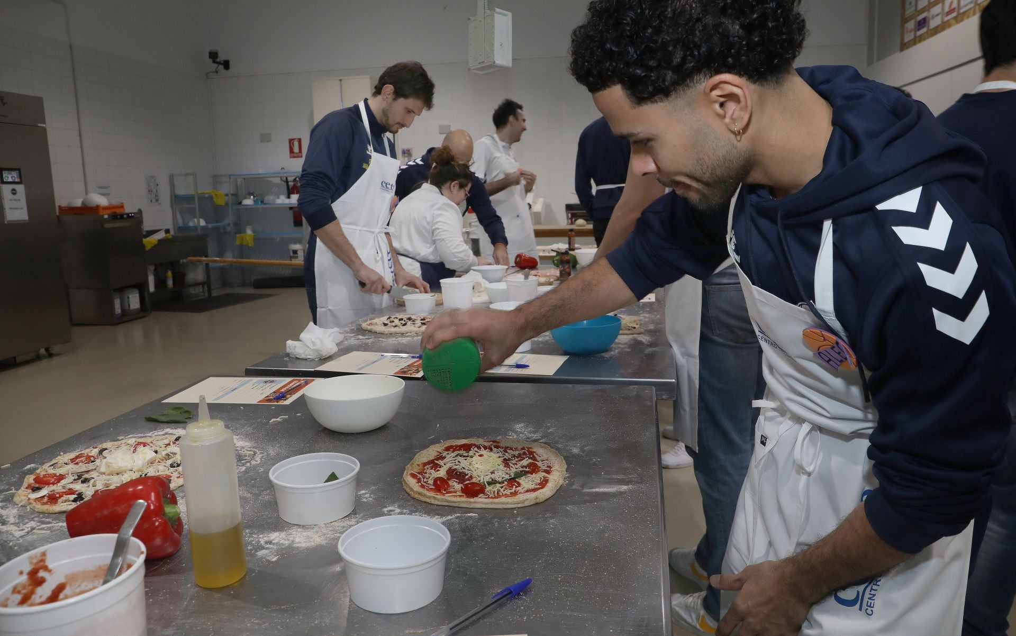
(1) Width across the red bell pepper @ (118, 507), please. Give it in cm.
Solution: roughly 10.4 centimetres
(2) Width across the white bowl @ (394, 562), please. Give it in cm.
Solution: roughly 13.0 centimetres
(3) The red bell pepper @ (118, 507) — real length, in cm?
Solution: Approximately 14.8 centimetres.
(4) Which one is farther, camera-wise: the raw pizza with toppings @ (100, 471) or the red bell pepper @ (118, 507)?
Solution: My answer is the raw pizza with toppings.
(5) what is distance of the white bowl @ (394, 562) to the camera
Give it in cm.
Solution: About 109.4 centimetres.
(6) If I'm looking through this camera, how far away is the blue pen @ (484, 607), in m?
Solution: The depth is 1.026 metres.
